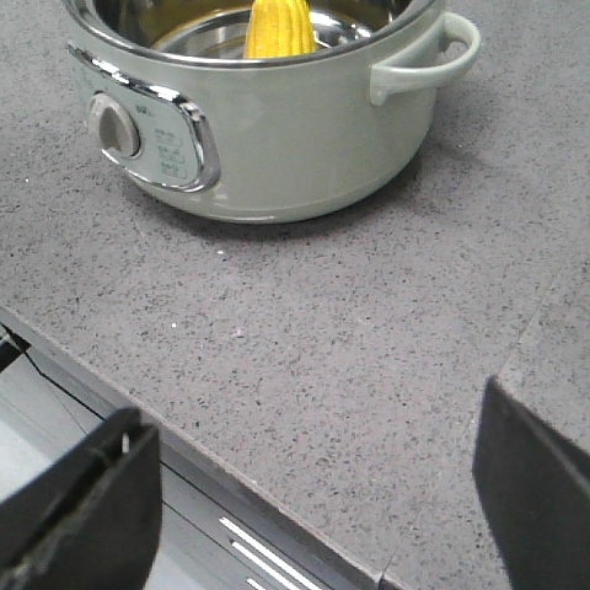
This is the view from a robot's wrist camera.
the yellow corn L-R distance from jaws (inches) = left: 0.8
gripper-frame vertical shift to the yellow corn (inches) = up: 3.3
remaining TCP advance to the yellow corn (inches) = 13.3
